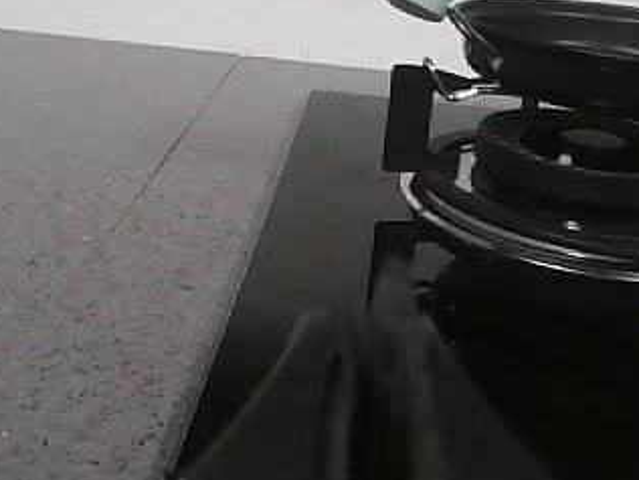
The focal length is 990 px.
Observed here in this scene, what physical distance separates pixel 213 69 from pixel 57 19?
0.459 feet

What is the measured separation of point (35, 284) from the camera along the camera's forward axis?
0.37 m

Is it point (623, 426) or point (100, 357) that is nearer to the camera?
point (623, 426)

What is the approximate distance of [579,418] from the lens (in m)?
0.31

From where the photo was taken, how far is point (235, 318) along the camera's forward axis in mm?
353

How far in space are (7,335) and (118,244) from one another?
0.08 meters

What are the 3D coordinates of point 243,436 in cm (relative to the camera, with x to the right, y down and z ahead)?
(-0.7, 1.8, 9.2)

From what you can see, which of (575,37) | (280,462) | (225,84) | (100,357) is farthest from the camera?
(225,84)

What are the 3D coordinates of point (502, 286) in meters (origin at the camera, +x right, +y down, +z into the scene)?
(0.072, 0.018, 0.390)

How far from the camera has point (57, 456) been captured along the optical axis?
27.9 centimetres

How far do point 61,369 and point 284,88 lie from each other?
1.248ft

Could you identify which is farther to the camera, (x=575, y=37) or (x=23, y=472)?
(x=575, y=37)

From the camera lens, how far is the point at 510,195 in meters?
0.44

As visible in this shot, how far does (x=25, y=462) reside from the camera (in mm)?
276

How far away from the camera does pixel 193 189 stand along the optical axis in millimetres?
476

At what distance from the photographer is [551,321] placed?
0.37 metres

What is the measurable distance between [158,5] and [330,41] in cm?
13.1

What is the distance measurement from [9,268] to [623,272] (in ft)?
0.78

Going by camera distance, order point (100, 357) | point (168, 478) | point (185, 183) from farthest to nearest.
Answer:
point (185, 183) > point (100, 357) > point (168, 478)

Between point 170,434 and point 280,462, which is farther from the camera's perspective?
point 170,434

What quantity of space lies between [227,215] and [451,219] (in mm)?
100

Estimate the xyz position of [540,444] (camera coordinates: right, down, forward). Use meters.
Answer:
(0.065, 0.059, 0.293)

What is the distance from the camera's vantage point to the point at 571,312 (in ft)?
1.23
